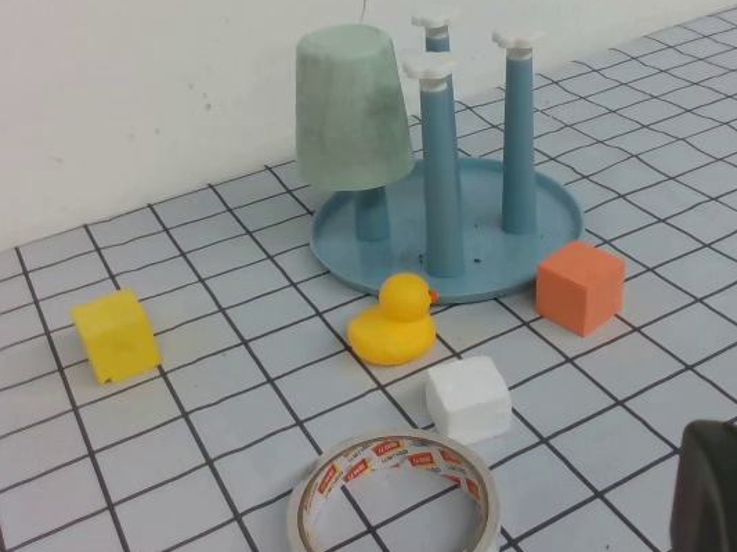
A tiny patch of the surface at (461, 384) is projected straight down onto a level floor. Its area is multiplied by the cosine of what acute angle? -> 4 deg
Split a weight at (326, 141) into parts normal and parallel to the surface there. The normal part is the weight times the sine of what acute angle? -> 2 deg
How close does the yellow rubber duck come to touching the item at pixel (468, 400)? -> 42 millimetres
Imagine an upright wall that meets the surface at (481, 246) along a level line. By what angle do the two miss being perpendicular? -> 1 deg
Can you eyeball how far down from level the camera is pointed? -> 33 deg
